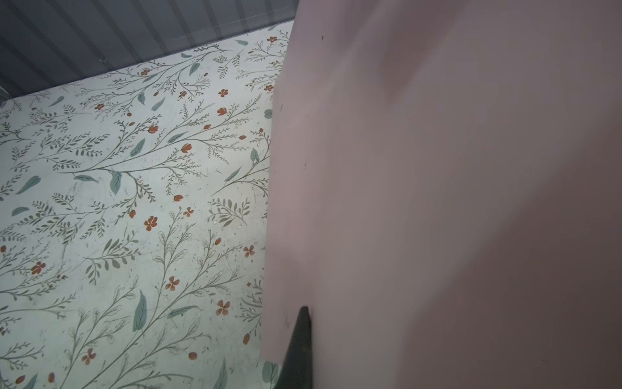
Operator: What's the depth of the spot at (175, 345) in this frame?
Robot: About 20.1 cm.
Operator: Check if the spot at (148, 244) is closer to camera than the spot at (165, 58). (Y/N)
Robot: Y
Operator: How much greater is the camera distance to the spot at (229, 191) than to the spot at (261, 303)?
Robot: The gap is 5.9 cm.
Operator: please estimate depth for the spot at (265, 313)
Robot: Approximately 20.1 cm.
Operator: Please tell me the depth of the spot at (178, 357) as seen from the camera.
Robot: Around 19.7 cm.
